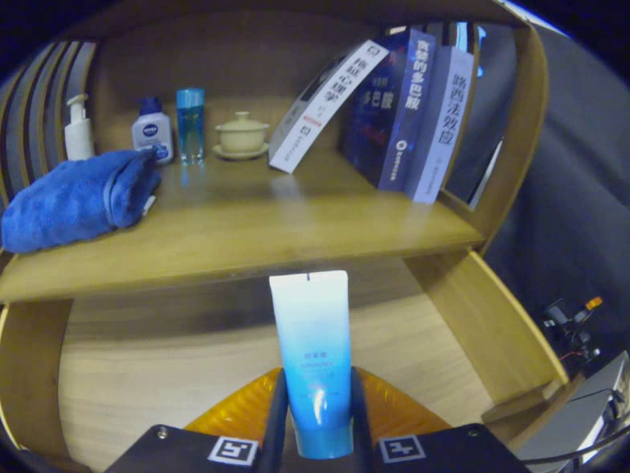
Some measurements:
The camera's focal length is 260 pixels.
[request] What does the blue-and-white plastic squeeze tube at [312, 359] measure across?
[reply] 3.3 cm
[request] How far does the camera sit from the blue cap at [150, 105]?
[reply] 23.8 cm
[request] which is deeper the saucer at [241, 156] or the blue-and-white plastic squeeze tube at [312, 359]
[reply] The saucer
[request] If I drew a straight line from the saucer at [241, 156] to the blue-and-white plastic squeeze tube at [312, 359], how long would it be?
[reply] 33.1 cm
